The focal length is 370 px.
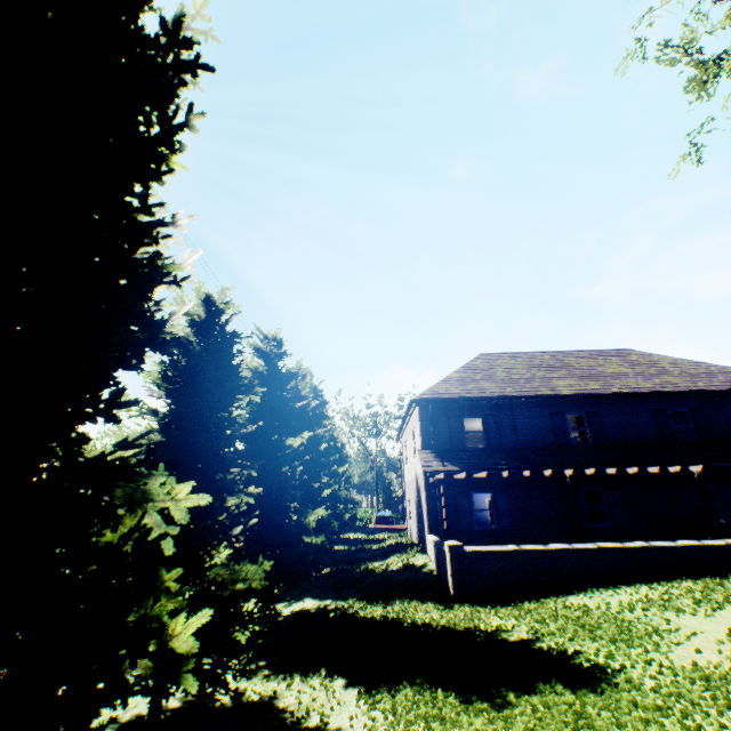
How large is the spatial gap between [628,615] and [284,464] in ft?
33.9

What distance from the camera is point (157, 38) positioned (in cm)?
440

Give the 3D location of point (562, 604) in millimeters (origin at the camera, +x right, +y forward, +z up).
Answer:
(5159, 9570, -6266)

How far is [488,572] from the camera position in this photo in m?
11.1

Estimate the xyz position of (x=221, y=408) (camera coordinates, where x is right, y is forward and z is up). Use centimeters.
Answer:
(-327, 827, -97)

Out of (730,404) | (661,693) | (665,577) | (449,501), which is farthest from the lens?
(730,404)

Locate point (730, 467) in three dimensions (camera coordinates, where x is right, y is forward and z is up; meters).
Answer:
(16.85, 16.88, -4.72)

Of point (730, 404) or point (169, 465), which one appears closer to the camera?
point (169, 465)

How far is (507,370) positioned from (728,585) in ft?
42.6

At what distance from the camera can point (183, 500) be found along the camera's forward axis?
408 cm

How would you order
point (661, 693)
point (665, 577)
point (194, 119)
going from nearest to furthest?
1. point (194, 119)
2. point (661, 693)
3. point (665, 577)

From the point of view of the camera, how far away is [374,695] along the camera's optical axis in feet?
22.7

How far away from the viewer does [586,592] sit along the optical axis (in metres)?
10.2

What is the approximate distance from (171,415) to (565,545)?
1188cm

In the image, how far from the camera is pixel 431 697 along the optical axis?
6305 millimetres

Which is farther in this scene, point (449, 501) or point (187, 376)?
point (449, 501)

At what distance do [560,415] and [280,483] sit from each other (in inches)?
534

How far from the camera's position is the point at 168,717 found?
22.9ft

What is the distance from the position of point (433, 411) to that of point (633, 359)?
14.1m

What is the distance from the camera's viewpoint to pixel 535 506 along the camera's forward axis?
53.9 feet

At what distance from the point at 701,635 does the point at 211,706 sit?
31.8ft

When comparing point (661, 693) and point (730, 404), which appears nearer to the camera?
point (661, 693)

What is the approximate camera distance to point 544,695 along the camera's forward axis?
5.79 m
